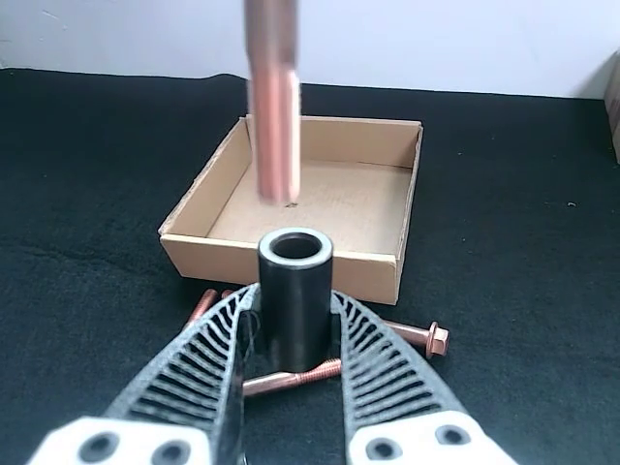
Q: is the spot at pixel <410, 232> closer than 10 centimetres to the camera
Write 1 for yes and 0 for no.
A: 0
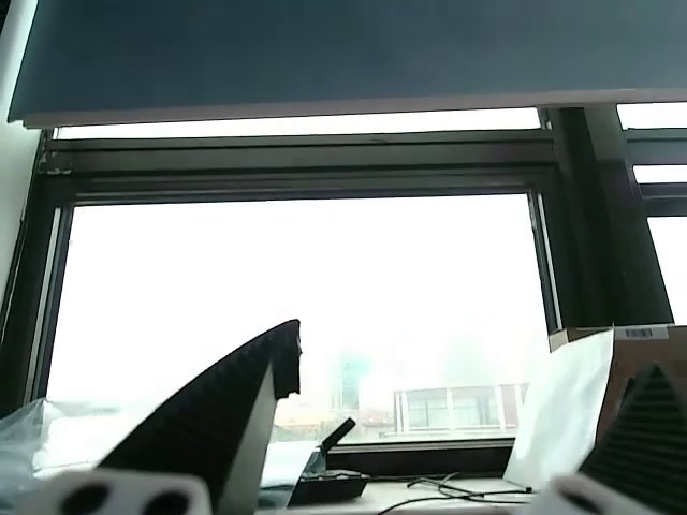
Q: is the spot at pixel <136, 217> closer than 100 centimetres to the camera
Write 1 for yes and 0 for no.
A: 1
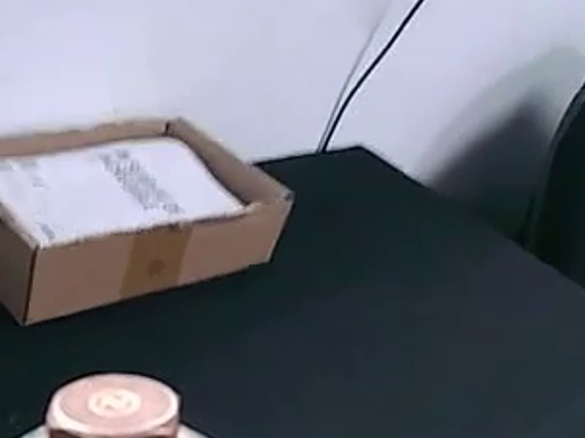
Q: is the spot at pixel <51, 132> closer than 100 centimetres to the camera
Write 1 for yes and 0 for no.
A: 1
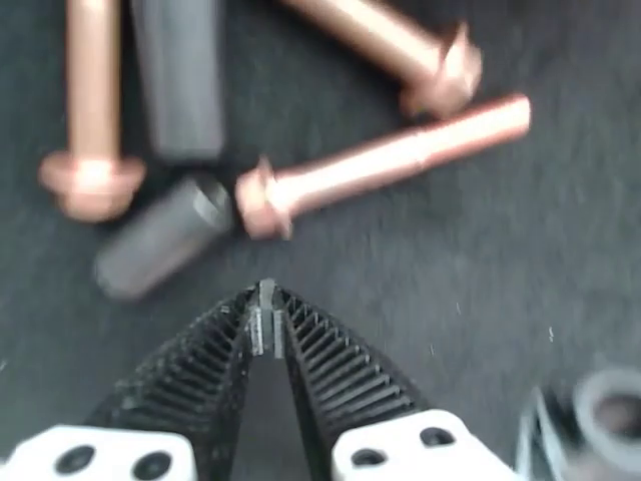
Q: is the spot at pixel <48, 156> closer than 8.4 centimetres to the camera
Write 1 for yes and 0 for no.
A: 0
